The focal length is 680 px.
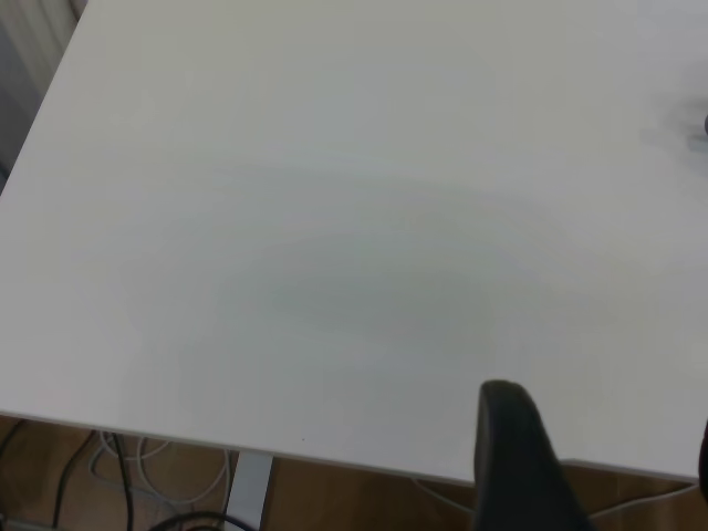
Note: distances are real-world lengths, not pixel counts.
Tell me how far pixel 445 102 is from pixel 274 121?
5.83 inches

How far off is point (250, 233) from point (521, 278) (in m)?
0.21

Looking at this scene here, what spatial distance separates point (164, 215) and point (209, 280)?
0.230ft

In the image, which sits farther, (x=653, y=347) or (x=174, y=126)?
(x=174, y=126)

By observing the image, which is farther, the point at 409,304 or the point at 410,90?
the point at 410,90

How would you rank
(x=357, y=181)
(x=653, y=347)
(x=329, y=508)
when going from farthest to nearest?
(x=329, y=508), (x=357, y=181), (x=653, y=347)

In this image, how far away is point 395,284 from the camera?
51.1 centimetres

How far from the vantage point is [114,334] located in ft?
1.60

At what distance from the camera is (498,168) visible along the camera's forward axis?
0.56m

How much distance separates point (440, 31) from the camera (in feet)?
2.06

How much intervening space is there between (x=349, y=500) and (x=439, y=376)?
34.97 inches

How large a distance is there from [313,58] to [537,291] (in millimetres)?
289

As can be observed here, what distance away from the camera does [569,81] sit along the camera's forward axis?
0.60 metres

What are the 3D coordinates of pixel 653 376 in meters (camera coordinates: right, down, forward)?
(0.205, 0.073, 0.481)

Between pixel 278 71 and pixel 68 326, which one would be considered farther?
pixel 278 71

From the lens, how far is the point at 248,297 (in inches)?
19.85

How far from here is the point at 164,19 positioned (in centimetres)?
62.8

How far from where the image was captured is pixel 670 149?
570 millimetres

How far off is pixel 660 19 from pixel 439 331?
1.261 ft

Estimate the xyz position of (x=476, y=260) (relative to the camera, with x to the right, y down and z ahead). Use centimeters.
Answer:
(8.8, -1.0, 52.1)

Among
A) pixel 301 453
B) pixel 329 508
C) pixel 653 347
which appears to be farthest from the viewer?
pixel 329 508

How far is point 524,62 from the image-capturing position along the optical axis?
0.61 m

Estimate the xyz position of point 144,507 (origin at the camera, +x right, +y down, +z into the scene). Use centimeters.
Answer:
(-42.0, 45.3, 132.4)
